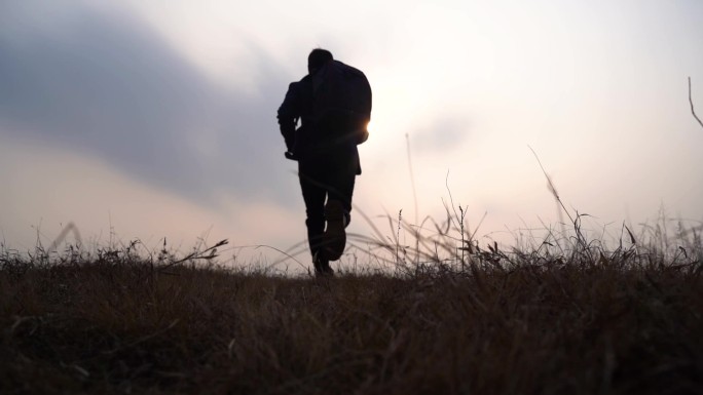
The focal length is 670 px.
**Question:** At what distance from the camera does the backpack appear?
**Answer:** 4.77 m.

**Question:** i need the depth for the dark jacket
**Answer:** 4.93 m.

**Question:** hey which is further back, pixel <337, 154> or pixel <561, 340>
**Answer:** Pixel <337, 154>.

**Question:** From the backpack at <341, 102>, how far is the silhouetted man at <327, 149>?
**Answer:** 0.36 m.

**Question:** please estimate depth for pixel <290, 117>
**Answer:** 4.95 m.

**Question:** Checking: how far is the silhouetted man from my camera right now?
**Answer:** 4.86 m.

**Question:** What's the depth to pixel <326, 86>?
**Answer:** 4.77 m.

